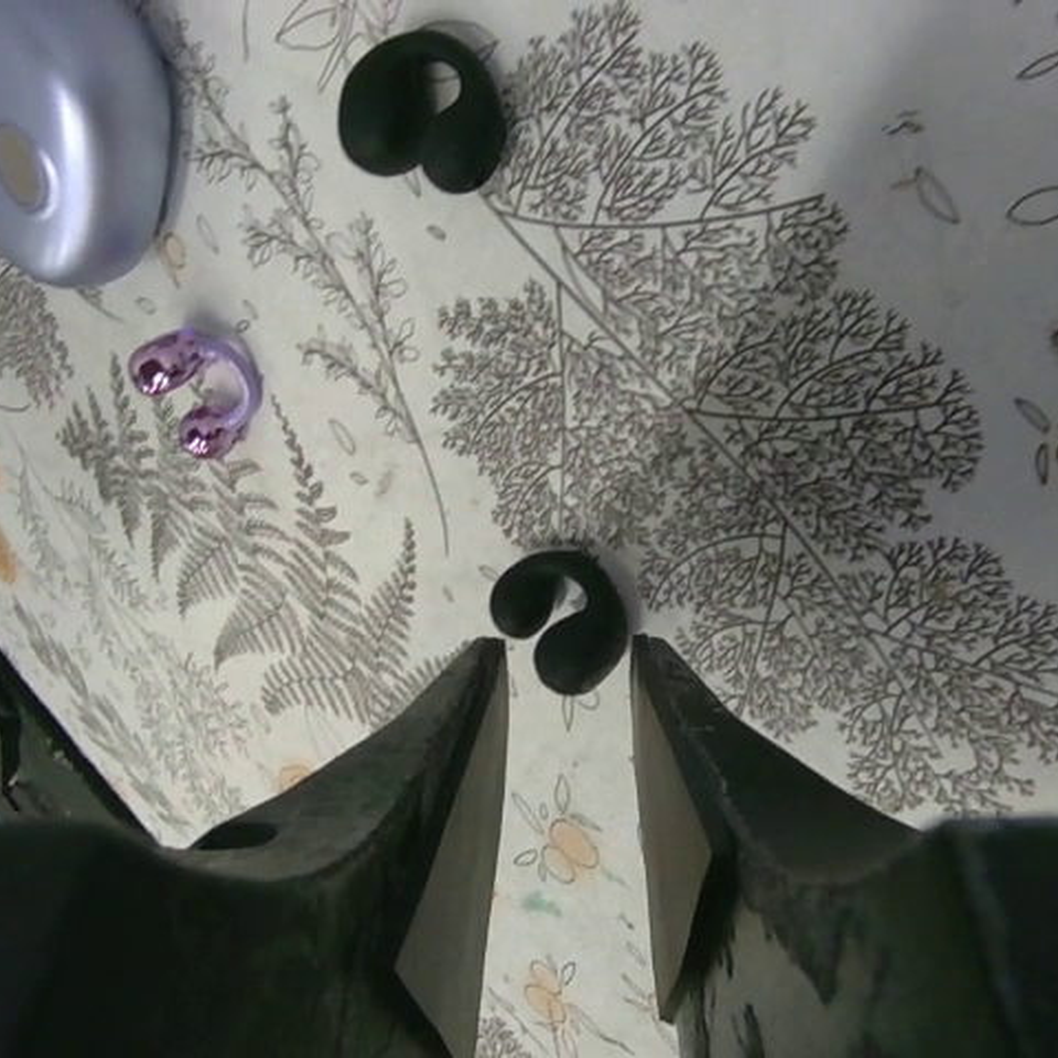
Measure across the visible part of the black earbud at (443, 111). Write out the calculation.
Physical span ≈ 2.5 cm
Edges: (345, 88), (505, 127)
Span in pixels = √((505 - 345)² + (127 - 88)²) = 165 px
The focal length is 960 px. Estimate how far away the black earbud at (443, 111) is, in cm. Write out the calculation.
Depth = focal length × physical span / span in pixels = 960 × 2.5 / 165 = 14.5 cm
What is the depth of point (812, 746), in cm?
15.7
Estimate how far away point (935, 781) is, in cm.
14.6
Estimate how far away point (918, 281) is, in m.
0.12
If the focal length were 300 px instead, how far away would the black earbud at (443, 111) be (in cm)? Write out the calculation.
Depth = focal length × physical span / span in pixels = 300 × 2.5 / 165 = 4.5 cm
